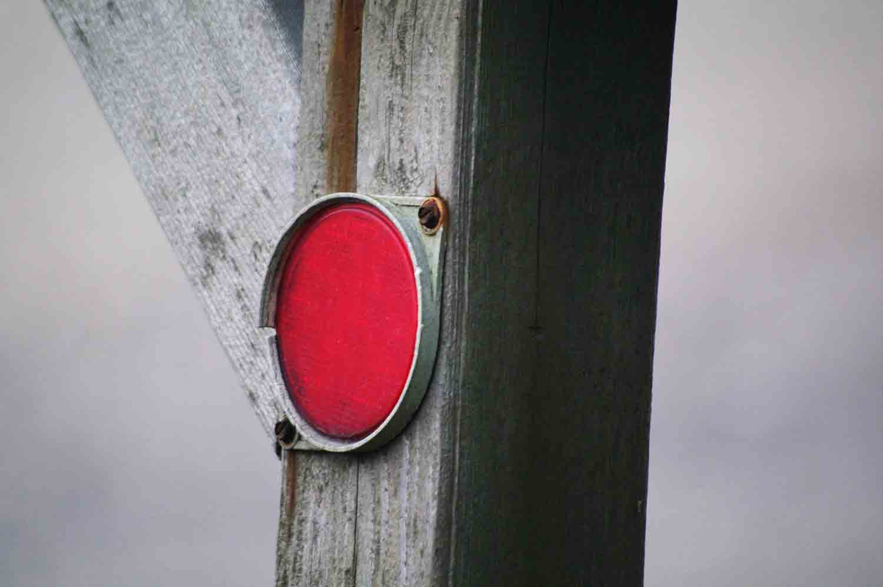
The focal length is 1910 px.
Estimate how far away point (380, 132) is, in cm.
62.0
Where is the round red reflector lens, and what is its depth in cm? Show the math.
Location: (346, 318)
Endpoints: (342, 437), (349, 202)
Size in pixels = sqrt((349 - 342)^2 + (437 - 202)^2) = 235 px
True size ≈ 7.6 cm
Depth = focal length * true size / size in pixels = 1910 * 7.6 / 235 = 61.8 cm
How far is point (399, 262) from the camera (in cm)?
60.0
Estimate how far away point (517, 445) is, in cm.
61.7
